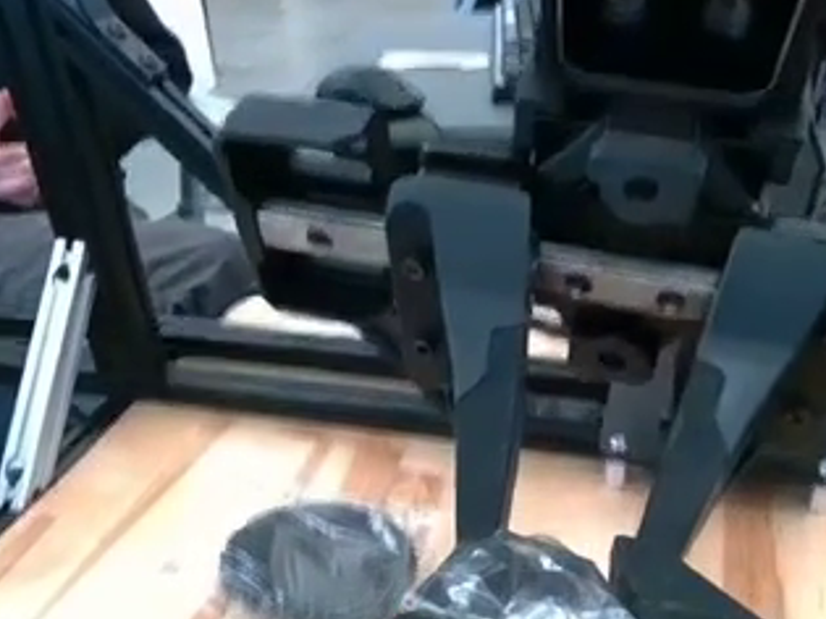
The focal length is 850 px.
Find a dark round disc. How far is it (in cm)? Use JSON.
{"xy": [315, 559], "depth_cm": 40.1}
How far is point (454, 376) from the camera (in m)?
0.156
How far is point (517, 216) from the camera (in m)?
0.163
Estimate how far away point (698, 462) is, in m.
0.145
